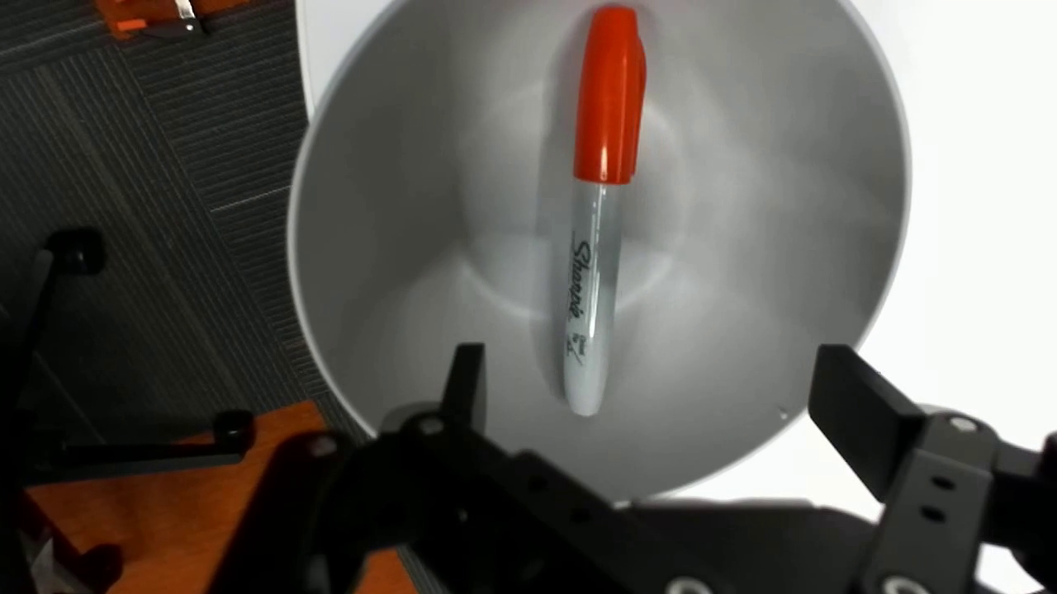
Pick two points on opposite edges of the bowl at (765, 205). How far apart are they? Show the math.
Actual span ≈ 17.1 cm
Edge pixels: (288, 250), (898, 250)
Span in pixels = 898 - 288 = 610 px
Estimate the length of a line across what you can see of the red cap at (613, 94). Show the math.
Actual span ≈ 2.0 cm
Edge pixels: (580, 91), (642, 98)
Span in pixels = √((642 - 580)² + (98 - 91)²) = 62 px
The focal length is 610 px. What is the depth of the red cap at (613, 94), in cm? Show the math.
Distance = focal length × actual span / span in pixels = 610 × 2.0 / 62 = 19.7 cm
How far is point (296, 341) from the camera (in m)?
1.047
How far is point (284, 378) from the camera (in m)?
1.074
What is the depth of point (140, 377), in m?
1.046
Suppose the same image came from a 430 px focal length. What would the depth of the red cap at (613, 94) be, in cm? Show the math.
Distance = focal length × actual span / span in pixels = 430 × 2.0 / 62 = 13.9 cm
